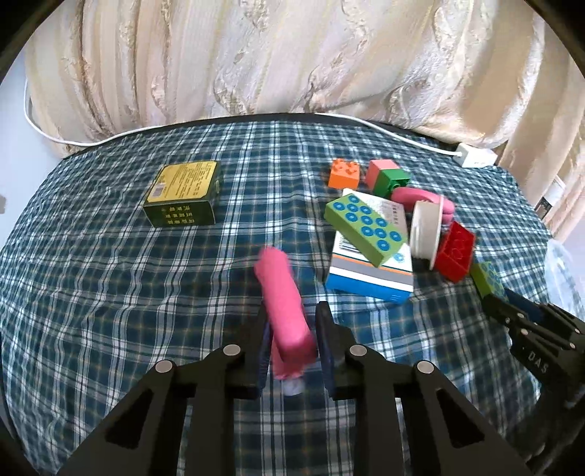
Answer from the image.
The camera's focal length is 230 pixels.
Distance, pixel x=164, y=332 to the pink roll at x=283, y=307?
Answer:
Around 90 mm, point to point.
How far from the camera would you say the pink roll at x=283, y=307 is?
Answer:
Roughly 110 mm from the viewpoint.
In this photo, does pixel x=194, y=331 lie less than 300 mm from the point the shot was taken from? (yes/no)
Answer:
yes
I want to know how far pixel x=235, y=110 is from the camera.
Answer:
Close to 370 mm.
Of pixel x=127, y=246 and pixel x=164, y=332, which has the smaller depth?
Answer:
That would be pixel x=164, y=332.
